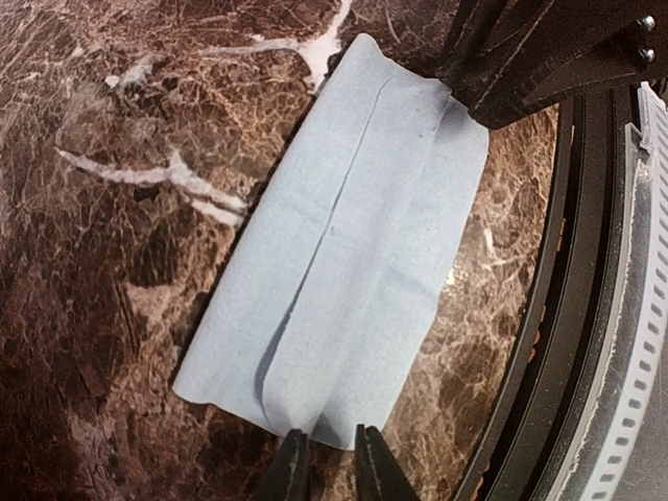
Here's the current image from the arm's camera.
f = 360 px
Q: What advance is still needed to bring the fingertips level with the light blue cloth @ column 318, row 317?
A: 1.1 inches
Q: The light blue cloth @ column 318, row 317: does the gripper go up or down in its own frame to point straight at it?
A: up
